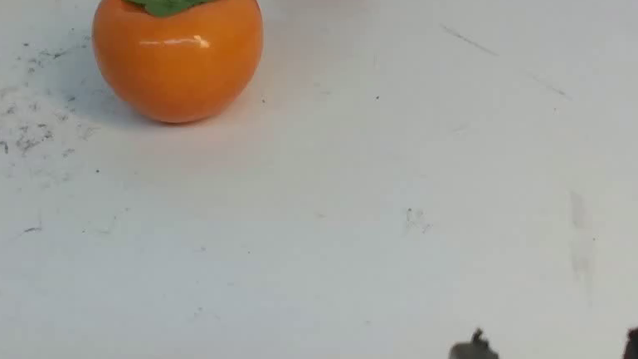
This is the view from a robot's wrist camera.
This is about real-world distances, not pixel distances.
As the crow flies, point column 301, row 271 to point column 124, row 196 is 9 centimetres.
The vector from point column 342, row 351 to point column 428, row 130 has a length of 14 centimetres.
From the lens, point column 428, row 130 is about 37 centimetres away.
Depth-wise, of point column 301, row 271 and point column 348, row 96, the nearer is point column 301, row 271.
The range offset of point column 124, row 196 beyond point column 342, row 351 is 6 centimetres.
